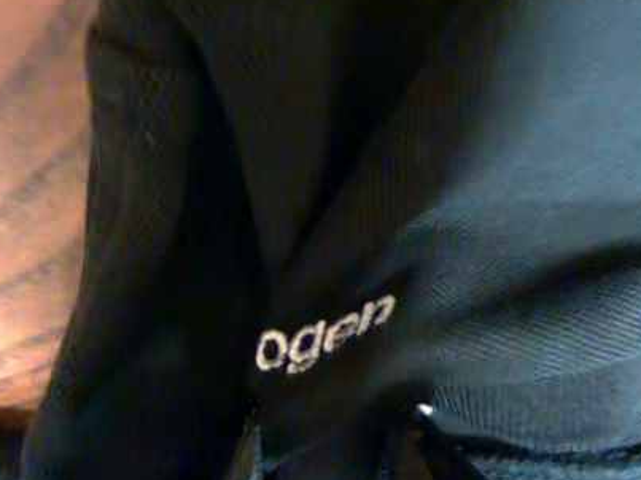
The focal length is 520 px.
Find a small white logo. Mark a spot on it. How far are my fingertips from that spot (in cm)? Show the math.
Where the fingertips would meet: at (328, 424), depth ≈ 9.5 cm
Small white logo: at (315, 337), depth ≈ 8.5 cm
Ahead = object depth - fingertip depth = 8.5 - 9.5 = -1.0 cm
Right of the fingertips ≈ -0.2 cm
Down from the fingertips ≈ -1.8 cm
Straight-line distance = √(ahead² + right² + down²) = √((-1.0)² + (-0.2)² + (-1.8)²) = 2.1 cm
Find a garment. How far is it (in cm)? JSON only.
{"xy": [495, 145], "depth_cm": 7.8}
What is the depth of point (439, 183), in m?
0.079
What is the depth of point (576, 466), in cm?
10.7
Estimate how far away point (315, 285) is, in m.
0.082
